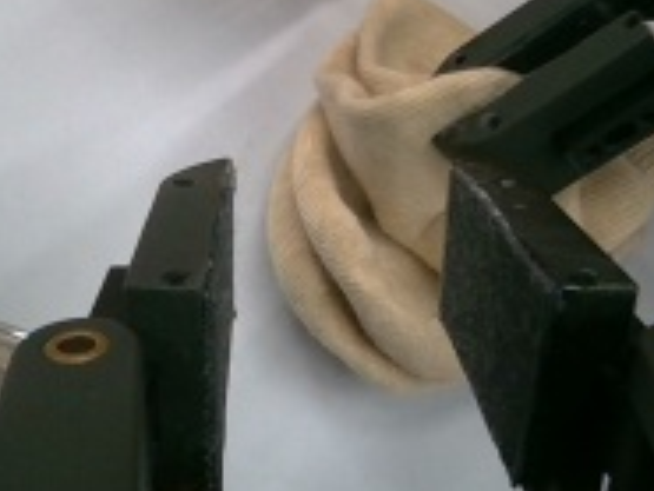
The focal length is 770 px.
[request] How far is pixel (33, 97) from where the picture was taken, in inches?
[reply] Roughly 6.6 in from the viewpoint.
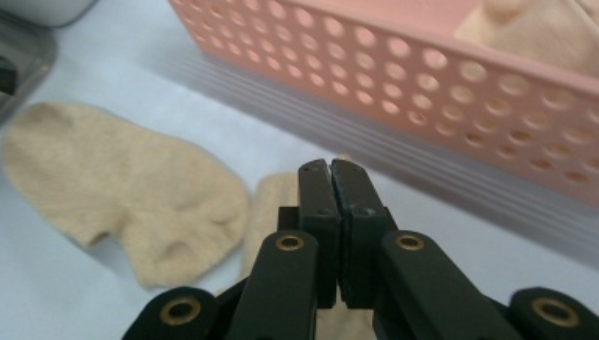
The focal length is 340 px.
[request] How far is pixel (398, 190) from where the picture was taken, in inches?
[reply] Roughly 7.3 in from the viewpoint.
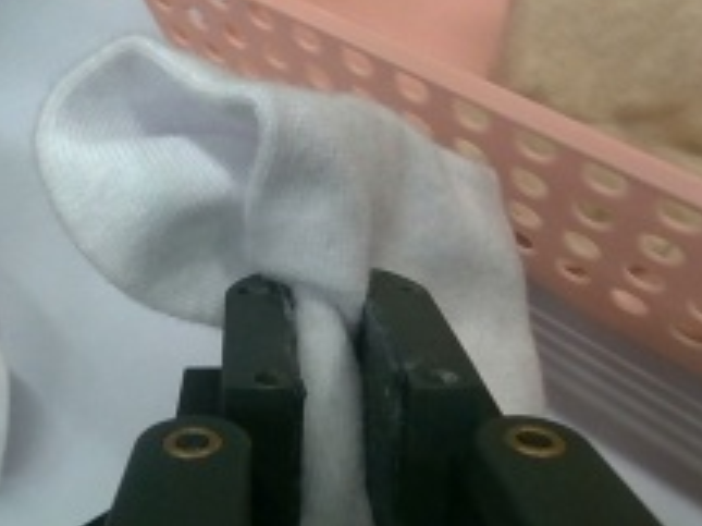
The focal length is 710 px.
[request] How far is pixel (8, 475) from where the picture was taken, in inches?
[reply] Roughly 8.0 in from the viewpoint.
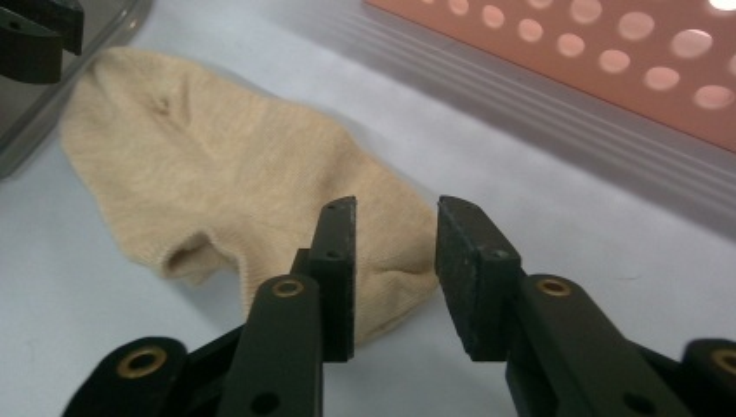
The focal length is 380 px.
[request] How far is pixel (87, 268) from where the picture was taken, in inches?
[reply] Roughly 6.5 in from the viewpoint.
